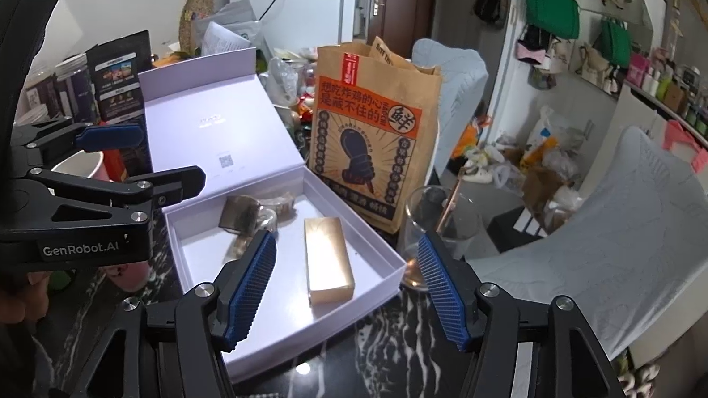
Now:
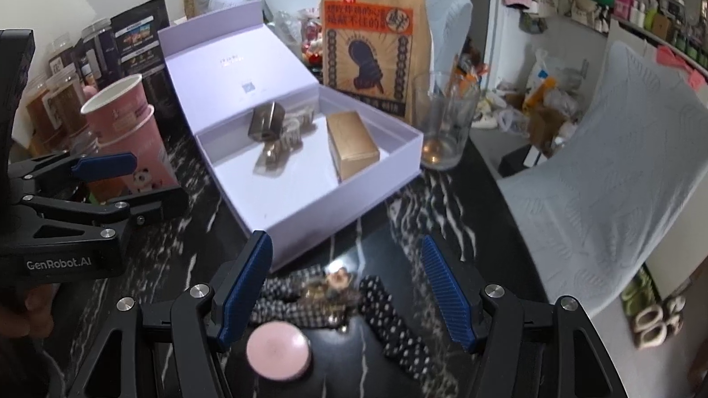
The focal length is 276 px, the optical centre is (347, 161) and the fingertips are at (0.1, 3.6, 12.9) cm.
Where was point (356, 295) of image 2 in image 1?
out of view
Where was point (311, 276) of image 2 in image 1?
out of view
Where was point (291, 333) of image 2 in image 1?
out of view
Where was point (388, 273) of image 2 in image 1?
out of view
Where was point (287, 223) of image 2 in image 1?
[248, 357]
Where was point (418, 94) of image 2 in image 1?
[411, 207]
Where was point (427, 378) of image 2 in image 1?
out of view
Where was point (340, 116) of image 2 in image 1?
[320, 222]
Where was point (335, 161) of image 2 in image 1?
[308, 280]
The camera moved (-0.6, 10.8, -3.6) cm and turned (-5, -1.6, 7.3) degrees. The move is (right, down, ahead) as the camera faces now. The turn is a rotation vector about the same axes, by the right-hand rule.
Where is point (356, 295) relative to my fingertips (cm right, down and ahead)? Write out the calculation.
Same point in image 1: out of view, so can't triangulate
Depth by eye ≈ 20.4 cm
Right of the camera ≈ 0.7 cm
Down from the camera ≈ 10.8 cm
Offset = (right, down, depth) − fingertips = (0.7, 10.8, 20.4) − (0.1, 3.6, 12.9) = (0.6, 7.2, 7.5) cm
Is that point where the fingertips would close? no
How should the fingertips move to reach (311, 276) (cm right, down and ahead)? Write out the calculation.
Same point in image 1: out of view, so can't triangulate
Depth by eye ≈ 22.4 cm
Right of the camera ≈ -3.1 cm
Down from the camera ≈ 10.0 cm
Offset = (right, down, depth) − fingertips = (-3.1, 10.0, 22.4) − (0.1, 3.6, 12.9) = (-3.2, 6.4, 9.5) cm
Is that point where the fingertips would close? no
